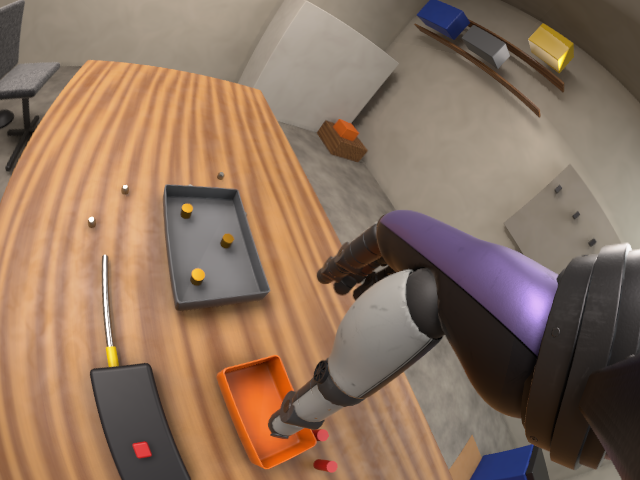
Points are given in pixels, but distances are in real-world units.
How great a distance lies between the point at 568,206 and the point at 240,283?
255.1 centimetres

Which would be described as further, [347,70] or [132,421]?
[347,70]

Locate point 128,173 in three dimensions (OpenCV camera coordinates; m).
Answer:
(-0.397, -0.138, 0.420)

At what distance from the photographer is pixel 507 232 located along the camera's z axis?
6.641 ft

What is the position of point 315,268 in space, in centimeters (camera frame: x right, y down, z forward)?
(-1.0, 6.3, 56.6)

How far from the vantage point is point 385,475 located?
1.088 ft

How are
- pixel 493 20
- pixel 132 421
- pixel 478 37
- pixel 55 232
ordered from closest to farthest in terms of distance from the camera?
pixel 132 421
pixel 55 232
pixel 478 37
pixel 493 20

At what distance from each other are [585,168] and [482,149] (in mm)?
1110

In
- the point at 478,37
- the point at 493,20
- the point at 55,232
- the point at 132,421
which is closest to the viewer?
the point at 132,421

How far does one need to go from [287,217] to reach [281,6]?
2.736 m

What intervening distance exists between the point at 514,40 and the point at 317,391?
3.420 m

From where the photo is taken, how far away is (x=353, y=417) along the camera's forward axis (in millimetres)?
390

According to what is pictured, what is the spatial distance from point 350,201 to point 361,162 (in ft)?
3.564

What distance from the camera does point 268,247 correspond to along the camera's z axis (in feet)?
1.729

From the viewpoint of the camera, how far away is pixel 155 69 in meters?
0.691

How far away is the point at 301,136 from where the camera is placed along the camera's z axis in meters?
2.820

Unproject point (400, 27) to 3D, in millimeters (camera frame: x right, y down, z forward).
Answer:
(1125, -2969, 2624)

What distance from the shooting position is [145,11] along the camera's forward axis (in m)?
1.399

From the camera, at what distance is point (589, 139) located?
4.183 feet

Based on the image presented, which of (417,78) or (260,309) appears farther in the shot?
(417,78)

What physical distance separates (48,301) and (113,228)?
174 mm

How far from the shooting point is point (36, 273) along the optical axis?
218 mm
